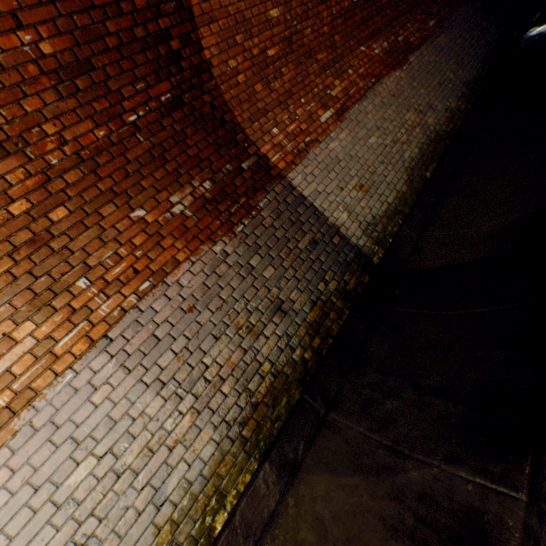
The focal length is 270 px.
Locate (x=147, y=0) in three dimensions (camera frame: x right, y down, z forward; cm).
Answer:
(-122, -263, 264)

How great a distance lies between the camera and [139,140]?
2.70 meters

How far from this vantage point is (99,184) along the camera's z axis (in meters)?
2.47

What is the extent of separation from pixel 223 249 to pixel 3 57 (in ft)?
7.11

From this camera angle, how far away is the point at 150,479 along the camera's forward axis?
2.01m

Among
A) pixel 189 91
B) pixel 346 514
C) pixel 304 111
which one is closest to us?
pixel 346 514

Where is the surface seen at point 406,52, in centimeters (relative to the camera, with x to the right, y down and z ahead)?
(266, -439, 543)

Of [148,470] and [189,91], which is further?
[189,91]

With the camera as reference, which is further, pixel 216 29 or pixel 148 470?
pixel 216 29

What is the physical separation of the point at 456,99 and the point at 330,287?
17.5 ft

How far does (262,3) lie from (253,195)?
271cm

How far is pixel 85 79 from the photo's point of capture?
2.40 meters

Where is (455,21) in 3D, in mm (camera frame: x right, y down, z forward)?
(4561, -6262, 6805)

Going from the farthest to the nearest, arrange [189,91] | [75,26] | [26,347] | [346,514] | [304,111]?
[304,111], [189,91], [75,26], [26,347], [346,514]

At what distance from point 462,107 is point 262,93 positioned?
4462 mm

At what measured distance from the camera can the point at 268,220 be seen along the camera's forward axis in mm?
3082

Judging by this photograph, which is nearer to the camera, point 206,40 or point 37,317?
point 37,317

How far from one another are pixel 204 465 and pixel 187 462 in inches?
5.3

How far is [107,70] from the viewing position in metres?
2.51

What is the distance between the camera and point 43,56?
2186mm

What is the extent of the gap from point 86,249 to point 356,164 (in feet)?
11.3

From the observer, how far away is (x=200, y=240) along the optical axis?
2.74 meters

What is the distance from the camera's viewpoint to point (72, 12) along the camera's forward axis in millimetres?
2260
